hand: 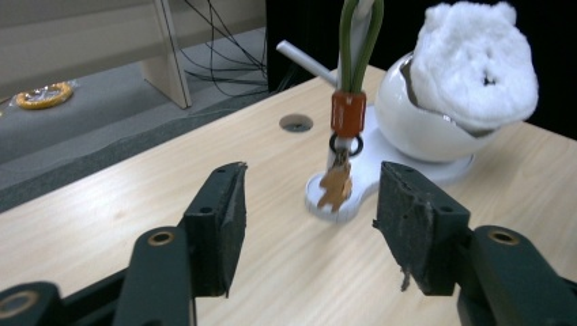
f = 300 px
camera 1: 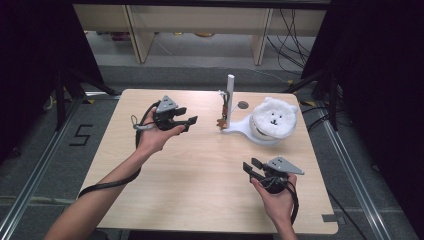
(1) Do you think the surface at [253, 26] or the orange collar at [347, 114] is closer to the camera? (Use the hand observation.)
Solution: the orange collar at [347, 114]
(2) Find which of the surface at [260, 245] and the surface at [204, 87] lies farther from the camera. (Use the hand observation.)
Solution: the surface at [204, 87]
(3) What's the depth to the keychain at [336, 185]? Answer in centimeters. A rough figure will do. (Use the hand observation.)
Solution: 26 cm
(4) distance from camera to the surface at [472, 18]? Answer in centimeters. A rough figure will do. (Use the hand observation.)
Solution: 29 cm
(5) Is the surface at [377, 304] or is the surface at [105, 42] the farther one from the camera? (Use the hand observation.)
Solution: the surface at [105, 42]
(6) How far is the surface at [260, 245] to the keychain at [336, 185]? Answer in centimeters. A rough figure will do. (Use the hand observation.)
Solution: 9 cm
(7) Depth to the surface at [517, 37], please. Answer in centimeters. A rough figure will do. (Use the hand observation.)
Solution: 30 cm
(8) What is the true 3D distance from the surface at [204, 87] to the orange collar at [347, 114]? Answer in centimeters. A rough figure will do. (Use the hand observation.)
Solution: 178 cm
